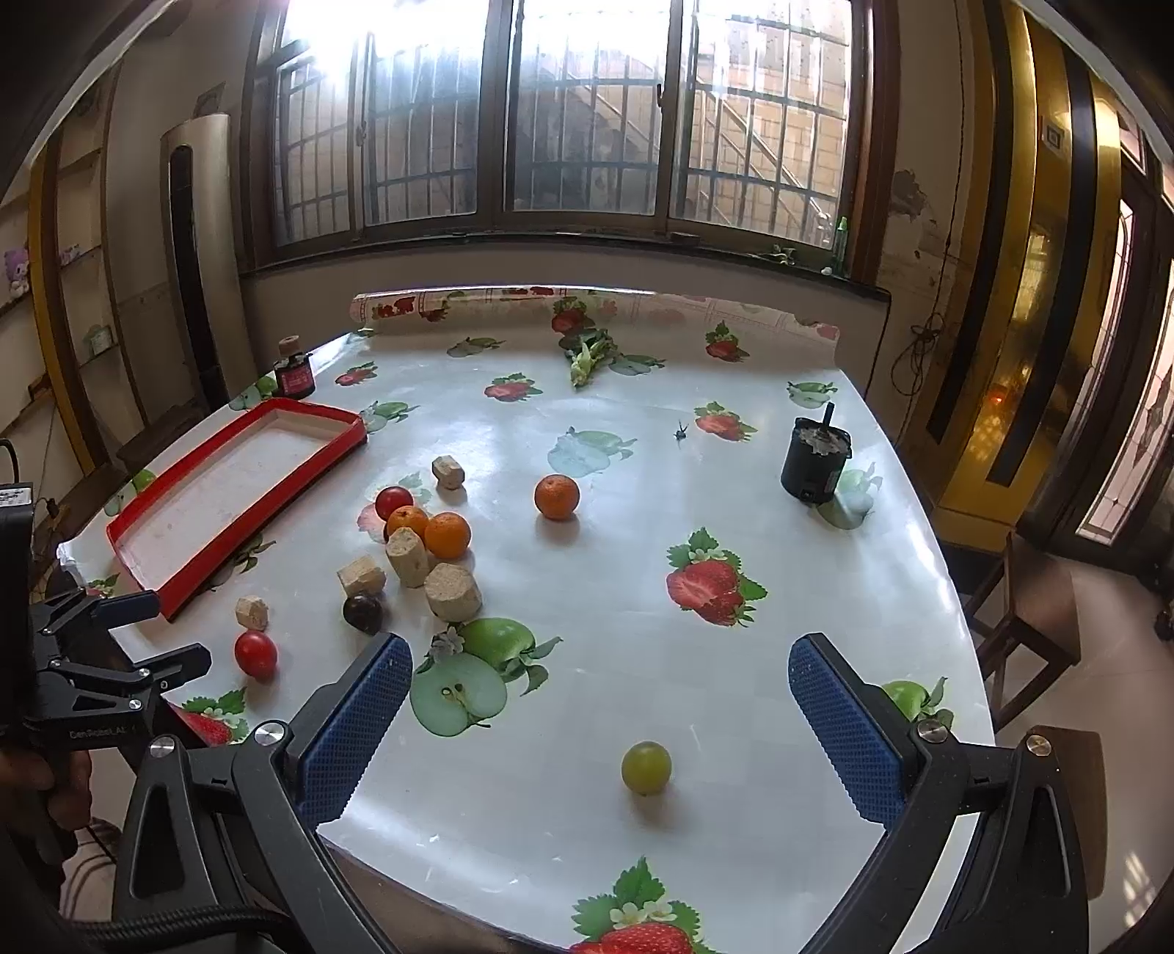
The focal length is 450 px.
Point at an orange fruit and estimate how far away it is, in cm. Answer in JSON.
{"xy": [556, 494], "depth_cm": 35.1}
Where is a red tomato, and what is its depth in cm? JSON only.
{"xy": [254, 650], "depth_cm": 21.5}
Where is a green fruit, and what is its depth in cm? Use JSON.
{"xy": [458, 690], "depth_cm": 24.2}
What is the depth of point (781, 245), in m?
1.208
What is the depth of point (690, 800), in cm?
19.5
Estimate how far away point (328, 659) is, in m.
0.245
